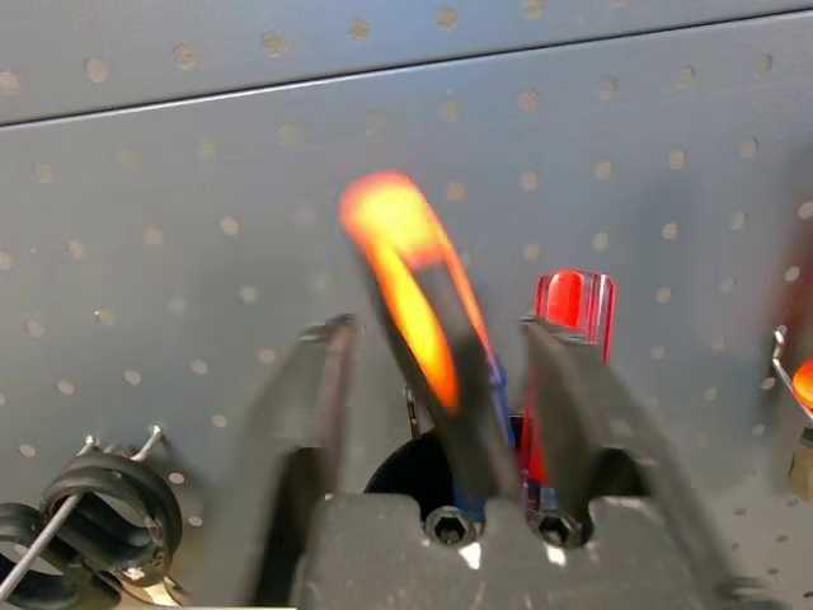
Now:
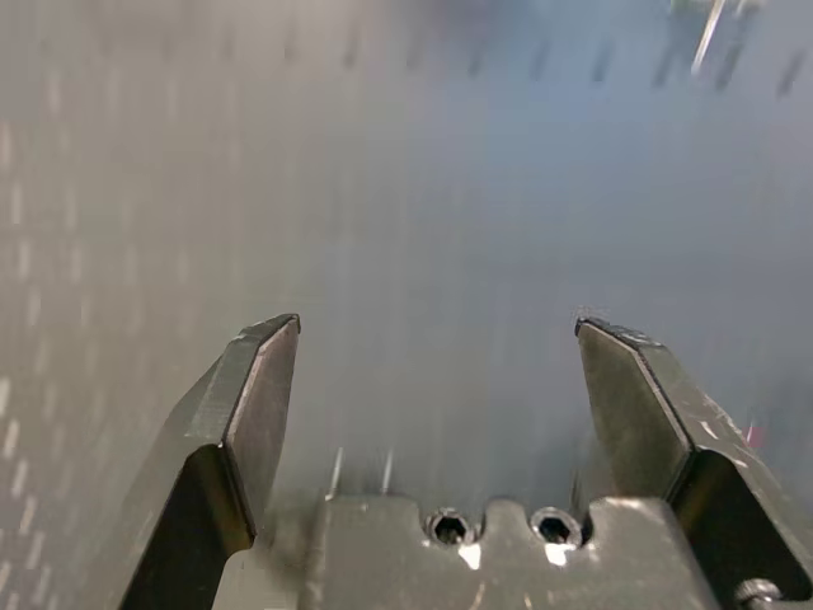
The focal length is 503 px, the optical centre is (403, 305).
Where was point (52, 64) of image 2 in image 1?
out of view
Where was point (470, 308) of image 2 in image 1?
[173, 174]
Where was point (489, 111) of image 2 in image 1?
out of view
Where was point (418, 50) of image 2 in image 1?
out of view
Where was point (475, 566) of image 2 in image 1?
on the gripper
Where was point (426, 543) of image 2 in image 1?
on the gripper
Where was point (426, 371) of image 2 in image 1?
[152, 282]
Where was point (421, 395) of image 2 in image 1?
[160, 318]
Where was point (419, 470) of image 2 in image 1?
[205, 417]
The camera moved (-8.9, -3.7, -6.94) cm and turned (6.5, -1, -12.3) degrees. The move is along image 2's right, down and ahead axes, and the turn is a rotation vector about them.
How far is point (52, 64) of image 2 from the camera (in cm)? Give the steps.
Match in image 1: out of view, so can't triangulate
Estimated depth ≈ 19.8 cm
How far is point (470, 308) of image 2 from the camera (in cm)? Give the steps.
Match in image 1: (173, 174)
Lens distortion: small
With the camera's turn undone = (173, 174) rotated by (-6.5, 1, 12.3) degrees = (216, 191)
Parallax in x = 216 - 470 = -254 px
Pixels from centre = 216 - 403 = -187 px
Depth = (focal length · move right - pixels from centre · move ahead) / parallax = (503 · (-8.9) - (-187) · (-6.94)) / (-254) = (-4476.7 - 1297.78) / (-254) = -5774.48 / (-254) = 22.7 cm
